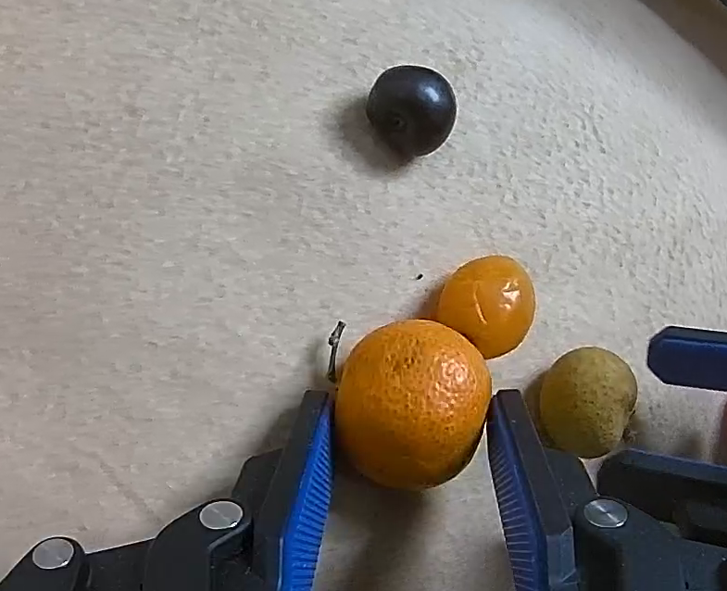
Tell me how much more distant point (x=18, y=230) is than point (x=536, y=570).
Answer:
It's 4 cm deeper.
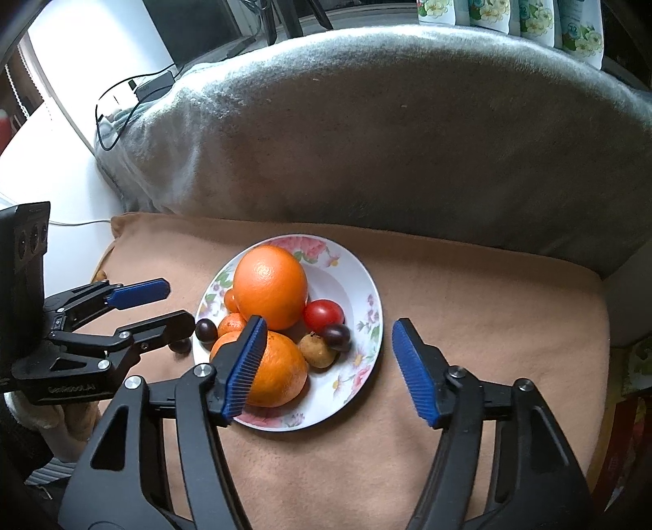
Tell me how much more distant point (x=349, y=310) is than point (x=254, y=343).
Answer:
It's 11 cm deeper.
